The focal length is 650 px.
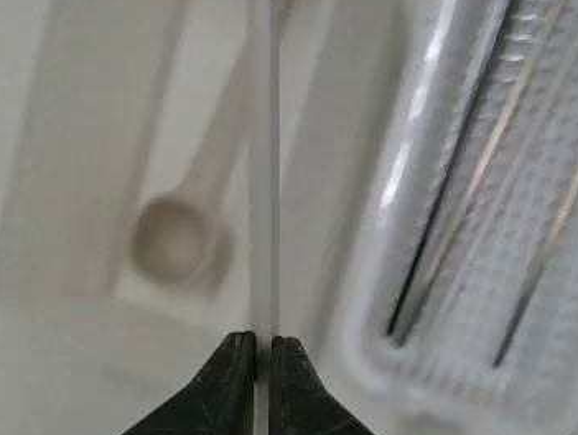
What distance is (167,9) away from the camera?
345 millimetres

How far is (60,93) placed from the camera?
0.942 feet

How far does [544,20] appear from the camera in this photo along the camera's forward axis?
0.305 metres

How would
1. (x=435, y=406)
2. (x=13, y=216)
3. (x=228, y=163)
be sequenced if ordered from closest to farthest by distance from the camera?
(x=13, y=216) → (x=435, y=406) → (x=228, y=163)

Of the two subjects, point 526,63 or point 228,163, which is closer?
point 526,63

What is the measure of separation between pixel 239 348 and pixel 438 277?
0.200m

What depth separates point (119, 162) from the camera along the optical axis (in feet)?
1.111

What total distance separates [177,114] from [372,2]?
0.126m

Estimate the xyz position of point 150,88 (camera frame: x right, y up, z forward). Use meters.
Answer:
(-0.074, 0.068, 0.350)

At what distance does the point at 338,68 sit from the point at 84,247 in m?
0.158

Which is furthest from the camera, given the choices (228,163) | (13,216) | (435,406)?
(228,163)

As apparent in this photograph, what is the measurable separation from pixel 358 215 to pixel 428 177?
0.128 feet

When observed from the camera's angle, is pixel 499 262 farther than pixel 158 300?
No

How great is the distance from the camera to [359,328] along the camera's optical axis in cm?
29.3

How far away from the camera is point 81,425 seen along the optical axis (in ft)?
1.207

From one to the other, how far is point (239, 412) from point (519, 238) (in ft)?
0.770

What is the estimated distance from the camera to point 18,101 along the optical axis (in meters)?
0.393

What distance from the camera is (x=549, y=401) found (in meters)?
0.295

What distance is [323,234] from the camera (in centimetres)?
30.9

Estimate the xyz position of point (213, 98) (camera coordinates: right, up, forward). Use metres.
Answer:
(-0.040, 0.063, 0.350)

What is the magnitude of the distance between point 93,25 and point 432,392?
0.757 ft

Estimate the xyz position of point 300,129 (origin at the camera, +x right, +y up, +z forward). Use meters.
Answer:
(0.004, 0.031, 0.238)

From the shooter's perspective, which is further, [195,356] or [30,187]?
[195,356]
